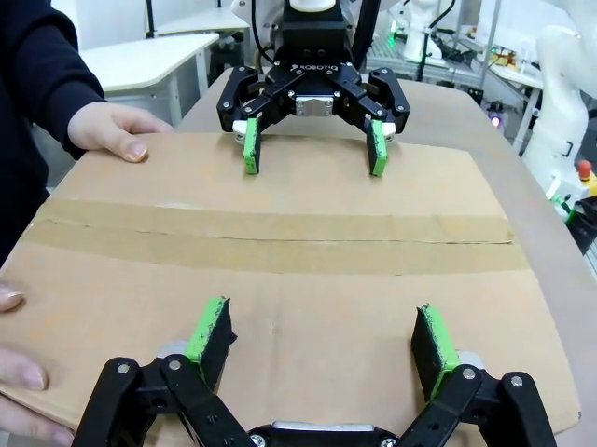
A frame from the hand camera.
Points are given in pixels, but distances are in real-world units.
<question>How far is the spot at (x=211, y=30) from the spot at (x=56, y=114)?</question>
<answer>139.5 centimetres</answer>
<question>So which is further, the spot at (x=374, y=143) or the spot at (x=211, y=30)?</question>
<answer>The spot at (x=211, y=30)</answer>
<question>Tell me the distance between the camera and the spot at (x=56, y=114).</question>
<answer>27.0 centimetres</answer>
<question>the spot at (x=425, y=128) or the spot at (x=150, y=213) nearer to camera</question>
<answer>The spot at (x=150, y=213)</answer>
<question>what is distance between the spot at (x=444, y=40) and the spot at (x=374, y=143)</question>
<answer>231.3 centimetres</answer>
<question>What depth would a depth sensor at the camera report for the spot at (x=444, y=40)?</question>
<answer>194.0 centimetres</answer>
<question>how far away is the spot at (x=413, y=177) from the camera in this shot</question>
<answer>23.7 centimetres</answer>
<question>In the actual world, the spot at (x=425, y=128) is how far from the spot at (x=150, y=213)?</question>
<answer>49.7 centimetres</answer>
